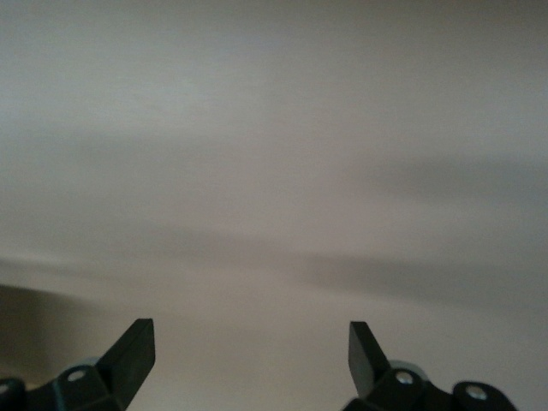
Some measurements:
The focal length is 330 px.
Between the surface at (x=86, y=70) and the surface at (x=230, y=248), the distance is 8.2 inches.
In this image, the depth of the surface at (x=86, y=70) is roughly 11.6 inches.
The image puts the surface at (x=230, y=248) at a depth of 12.1 inches.
Relative to the camera, the surface at (x=128, y=268) sits at a depth of 13.1 inches.
From where the picture was taken, the surface at (x=32, y=266) is about 14.0 inches away.
